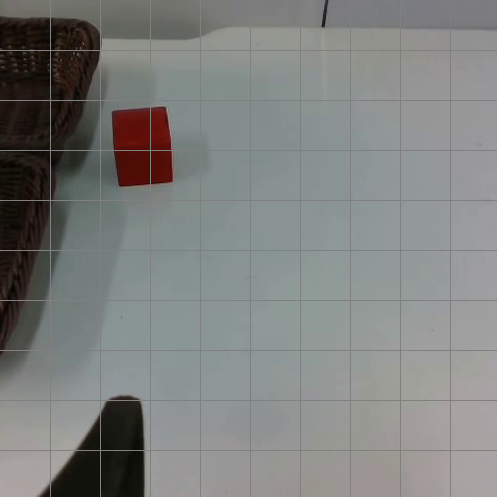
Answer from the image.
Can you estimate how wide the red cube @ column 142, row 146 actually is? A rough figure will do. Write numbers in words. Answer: Five centimetres
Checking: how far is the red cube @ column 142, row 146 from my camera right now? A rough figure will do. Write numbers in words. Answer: Fifty-four centimetres
